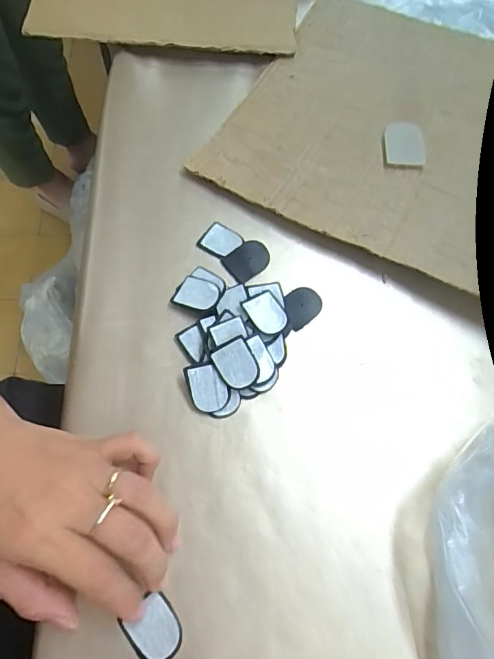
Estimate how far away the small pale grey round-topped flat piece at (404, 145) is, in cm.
37.1
